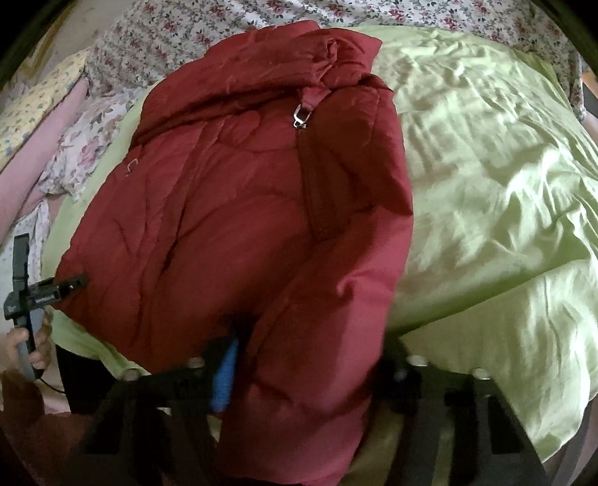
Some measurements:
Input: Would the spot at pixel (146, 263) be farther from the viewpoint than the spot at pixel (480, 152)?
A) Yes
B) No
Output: A) Yes
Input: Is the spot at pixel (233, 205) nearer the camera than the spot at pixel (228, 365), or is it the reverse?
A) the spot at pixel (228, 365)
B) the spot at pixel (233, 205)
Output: A) the spot at pixel (228, 365)
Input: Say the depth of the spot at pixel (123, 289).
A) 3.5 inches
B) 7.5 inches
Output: B) 7.5 inches
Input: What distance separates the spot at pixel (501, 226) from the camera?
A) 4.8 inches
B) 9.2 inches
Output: A) 4.8 inches
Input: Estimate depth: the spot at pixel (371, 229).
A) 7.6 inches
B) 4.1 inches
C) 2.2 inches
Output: B) 4.1 inches
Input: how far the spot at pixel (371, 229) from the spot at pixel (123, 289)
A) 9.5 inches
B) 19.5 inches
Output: A) 9.5 inches
